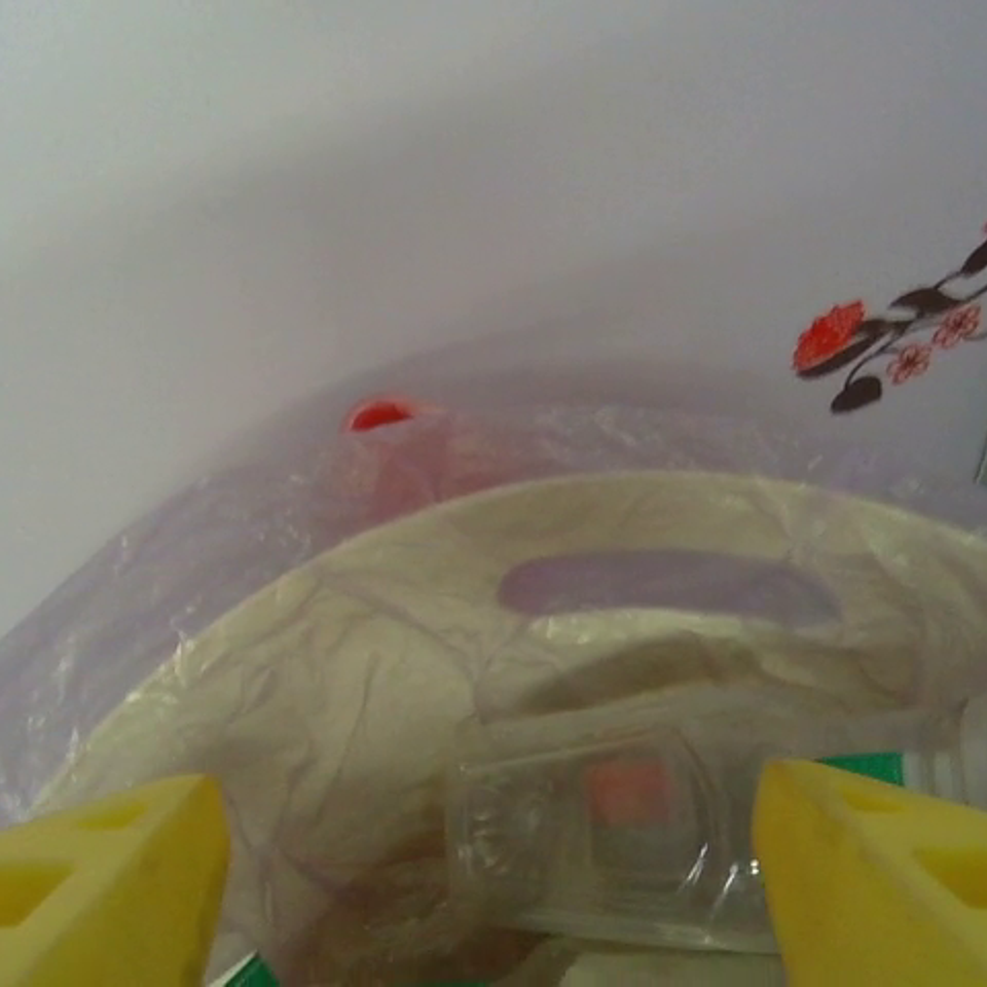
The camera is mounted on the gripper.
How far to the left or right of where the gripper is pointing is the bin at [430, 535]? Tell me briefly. 0.5in left.
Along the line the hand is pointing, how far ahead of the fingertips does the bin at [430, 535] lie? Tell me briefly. Approximately 4.3in.
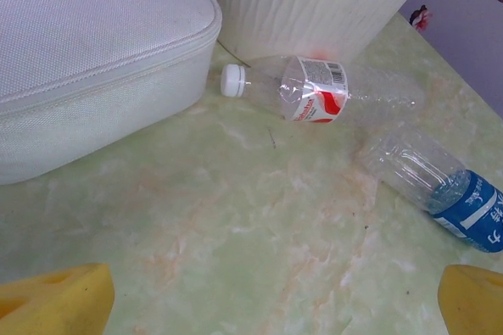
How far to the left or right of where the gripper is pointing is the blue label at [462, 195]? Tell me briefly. 7.2in right.
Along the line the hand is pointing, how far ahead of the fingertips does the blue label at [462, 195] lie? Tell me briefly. Approximately 7.9in.
